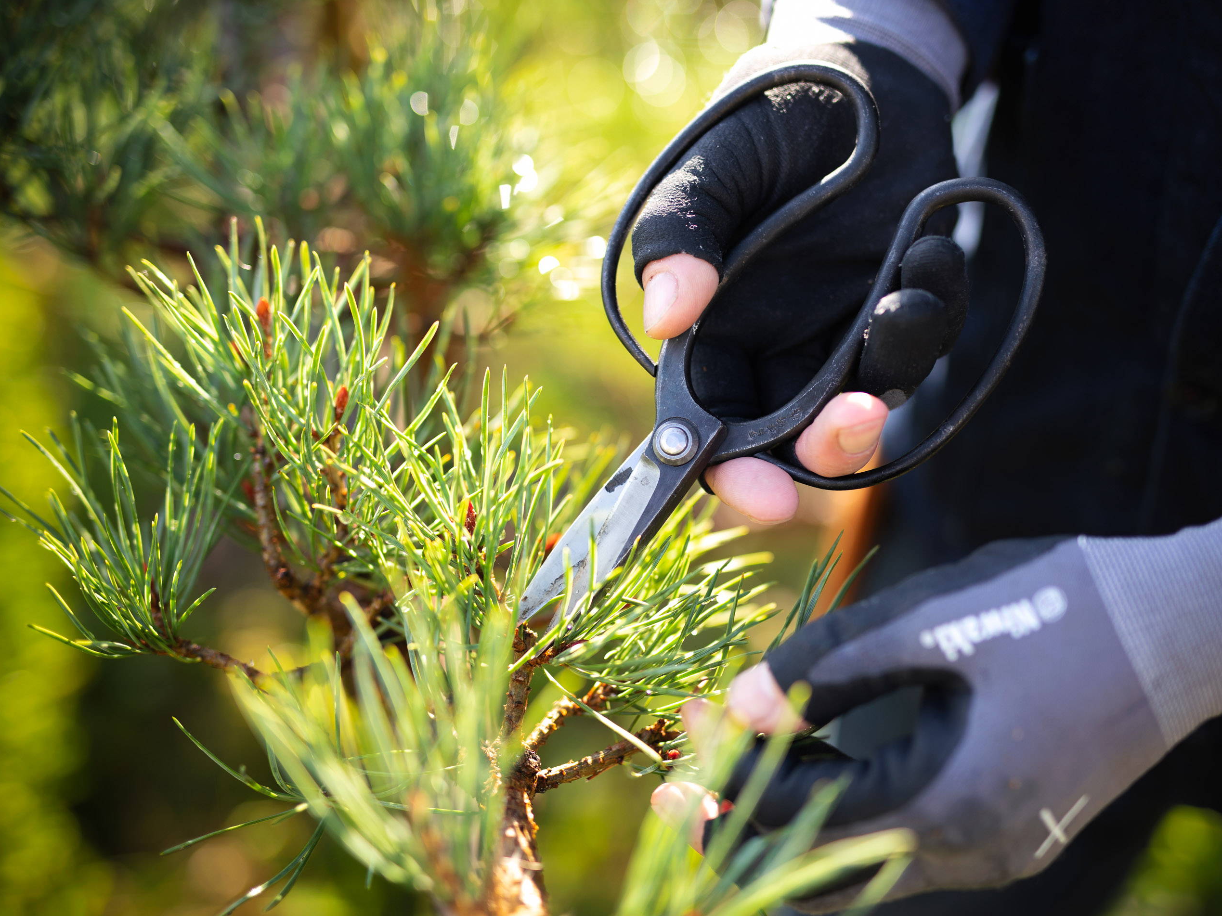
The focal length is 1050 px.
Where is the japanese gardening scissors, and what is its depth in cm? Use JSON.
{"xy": [778, 427], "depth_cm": 29.8}
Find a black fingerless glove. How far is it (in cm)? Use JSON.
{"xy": [819, 248], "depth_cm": 35.2}
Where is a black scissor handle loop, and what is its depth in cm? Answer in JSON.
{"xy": [887, 284], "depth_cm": 30.1}
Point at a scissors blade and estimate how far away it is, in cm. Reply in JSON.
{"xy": [604, 531], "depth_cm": 28.4}
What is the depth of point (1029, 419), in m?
0.468
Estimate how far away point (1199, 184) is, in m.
0.372
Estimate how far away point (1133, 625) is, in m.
0.235
